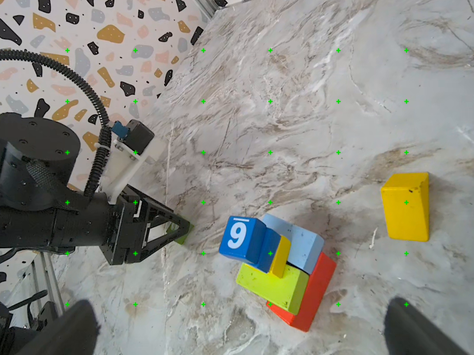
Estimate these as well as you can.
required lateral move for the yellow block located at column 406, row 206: right
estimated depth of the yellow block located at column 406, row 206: 23.4 centimetres
